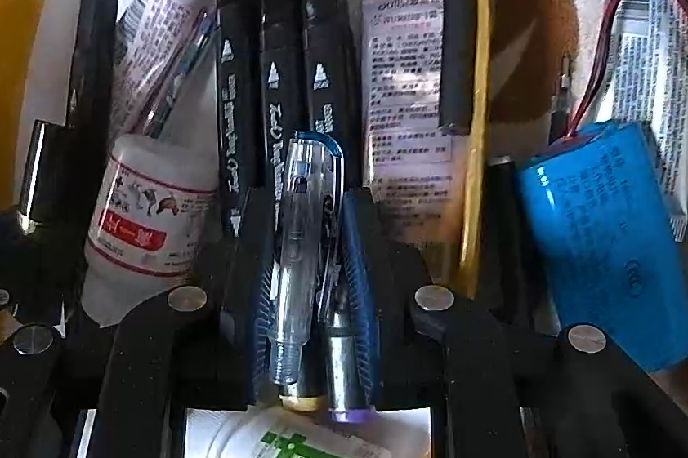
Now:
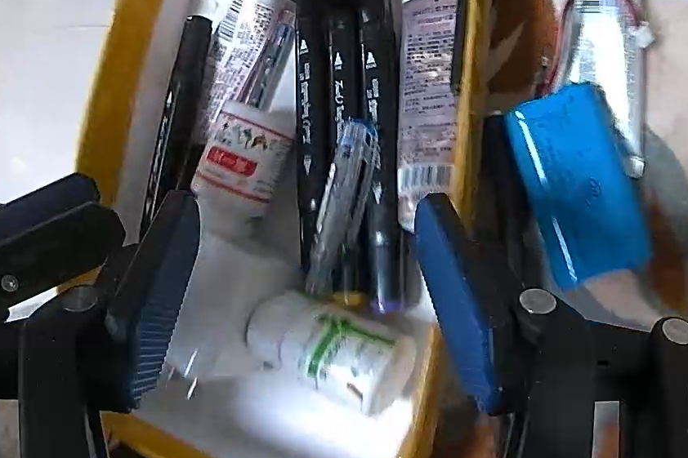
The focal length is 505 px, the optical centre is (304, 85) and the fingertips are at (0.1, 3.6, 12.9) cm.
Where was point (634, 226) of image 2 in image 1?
[679, 307]
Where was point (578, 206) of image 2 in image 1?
[615, 291]
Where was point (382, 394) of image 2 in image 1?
out of view
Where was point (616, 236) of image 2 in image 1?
[658, 320]
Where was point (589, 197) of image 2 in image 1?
[630, 280]
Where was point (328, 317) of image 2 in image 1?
[277, 436]
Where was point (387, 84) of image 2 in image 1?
[345, 111]
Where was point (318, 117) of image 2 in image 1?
[248, 156]
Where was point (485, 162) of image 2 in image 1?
[487, 225]
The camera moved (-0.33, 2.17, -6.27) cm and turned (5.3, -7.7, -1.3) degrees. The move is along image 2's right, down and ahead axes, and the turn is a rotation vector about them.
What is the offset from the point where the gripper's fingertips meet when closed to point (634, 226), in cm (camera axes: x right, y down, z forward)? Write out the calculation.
Match in image 1: (679, 307)
Lens distortion: too large to triangulate
Estimated depth ~ 13.4 cm
Right of the camera ~ 10.7 cm
Down from the camera ~ 4.6 cm
Offset = (right, down, depth) - fingertips = (10.7, 4.6, 13.4) - (0.1, 3.6, 12.9) = (10.6, 1.0, 0.5) cm
Between the fingers? no
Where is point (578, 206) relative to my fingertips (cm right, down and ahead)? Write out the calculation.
Match in image 1: (615, 291)
Lens distortion: too large to triangulate
Estimated depth ~ 14.5 cm
Right of the camera ~ 9.0 cm
Down from the camera ~ 4.0 cm
Offset = (right, down, depth) - fingertips = (9.0, 4.0, 14.5) - (0.1, 3.6, 12.9) = (8.9, 0.4, 1.6) cm
Between the fingers? no
